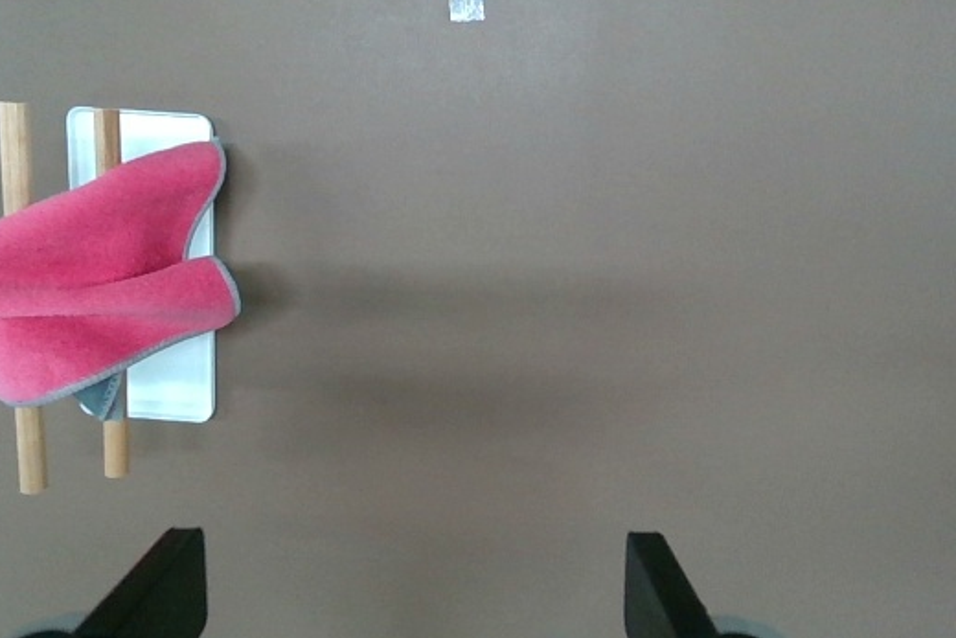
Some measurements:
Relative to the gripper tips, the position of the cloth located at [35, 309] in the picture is higher.
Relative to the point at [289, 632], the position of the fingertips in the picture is higher.
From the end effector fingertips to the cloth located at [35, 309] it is 32.8 centimeters.
